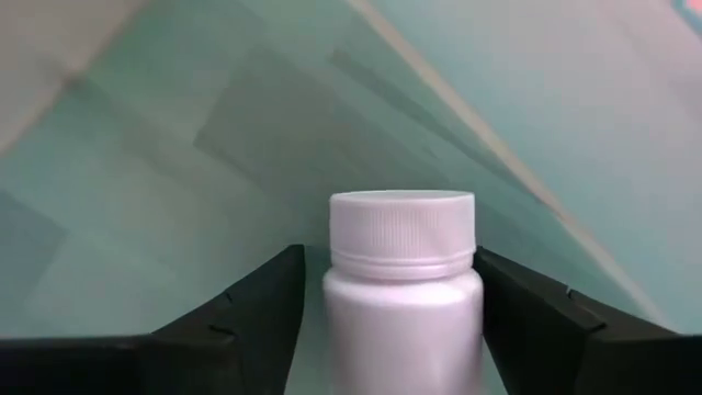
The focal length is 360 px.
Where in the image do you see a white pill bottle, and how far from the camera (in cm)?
[403,296], 7.7 cm

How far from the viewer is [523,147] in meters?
0.105

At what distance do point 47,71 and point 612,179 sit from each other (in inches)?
6.72

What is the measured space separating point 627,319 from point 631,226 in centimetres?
5.9

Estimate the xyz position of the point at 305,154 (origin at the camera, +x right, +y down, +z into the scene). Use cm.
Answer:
(-1.5, -1.3, 10.5)

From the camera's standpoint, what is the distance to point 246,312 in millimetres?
65

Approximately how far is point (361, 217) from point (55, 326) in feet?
0.344

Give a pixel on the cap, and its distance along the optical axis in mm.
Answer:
(403, 230), 78 mm

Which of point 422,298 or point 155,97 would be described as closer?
point 422,298

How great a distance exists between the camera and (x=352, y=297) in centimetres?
7.9

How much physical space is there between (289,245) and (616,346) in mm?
81

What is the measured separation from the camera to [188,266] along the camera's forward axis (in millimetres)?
107

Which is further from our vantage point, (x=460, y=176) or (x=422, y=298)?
(x=460, y=176)

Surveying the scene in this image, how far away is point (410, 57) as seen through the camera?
103mm

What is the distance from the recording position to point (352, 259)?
0.082 m

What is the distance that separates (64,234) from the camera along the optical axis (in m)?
0.107

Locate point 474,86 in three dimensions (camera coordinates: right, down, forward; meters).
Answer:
(0.034, -0.033, 0.104)

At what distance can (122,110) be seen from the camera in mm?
104
